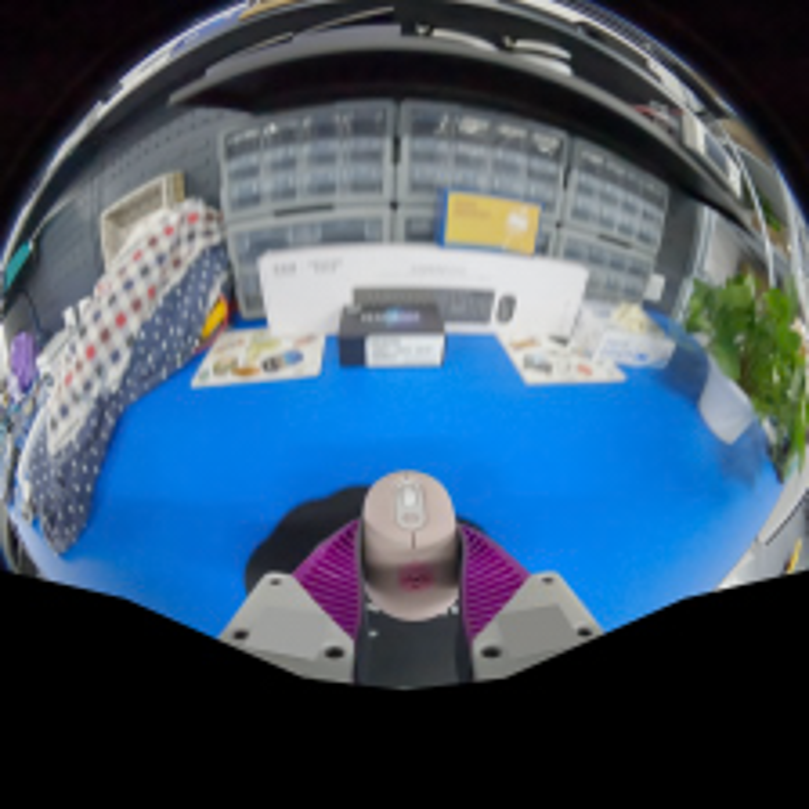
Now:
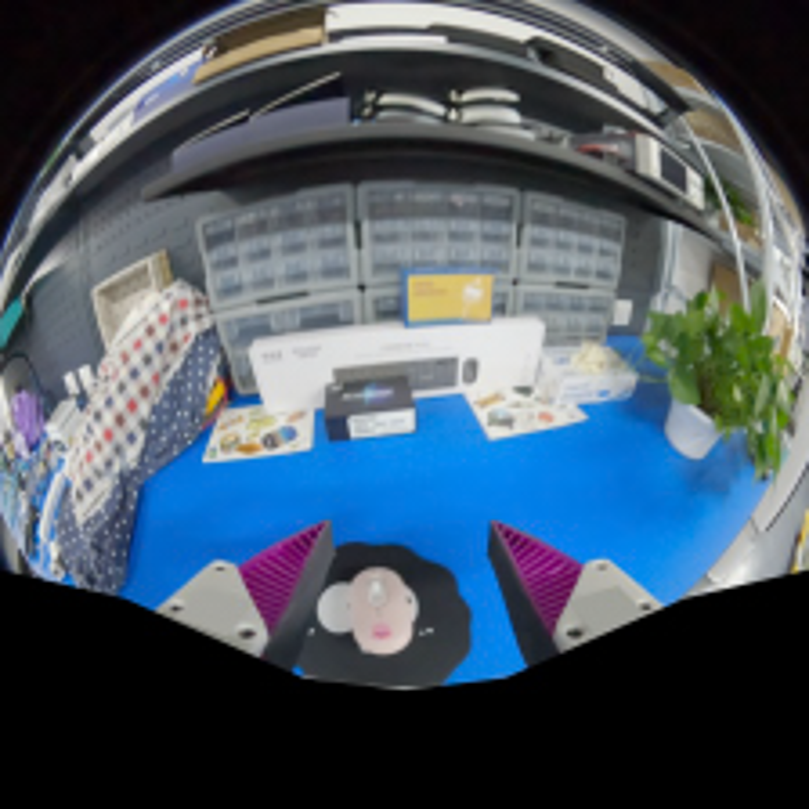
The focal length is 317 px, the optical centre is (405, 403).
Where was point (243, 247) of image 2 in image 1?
[267, 156]
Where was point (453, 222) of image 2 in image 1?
[499, 151]
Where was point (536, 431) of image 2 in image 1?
[573, 383]
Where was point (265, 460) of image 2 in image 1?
[263, 385]
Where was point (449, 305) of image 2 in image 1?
[491, 230]
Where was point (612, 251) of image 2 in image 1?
[655, 216]
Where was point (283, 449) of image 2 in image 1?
[286, 373]
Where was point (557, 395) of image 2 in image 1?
[597, 349]
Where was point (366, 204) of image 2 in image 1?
[408, 121]
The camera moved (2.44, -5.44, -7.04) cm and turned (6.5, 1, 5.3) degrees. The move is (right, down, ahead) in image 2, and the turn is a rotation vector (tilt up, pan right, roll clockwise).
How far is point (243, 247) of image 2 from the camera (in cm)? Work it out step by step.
In image 1: (267, 156)
Lens distortion: too large to triangulate
Estimated depth ~ 44.5 cm
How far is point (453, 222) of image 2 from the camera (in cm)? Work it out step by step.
In image 1: (499, 151)
Lens distortion: too large to triangulate
Estimated depth ~ 47.6 cm
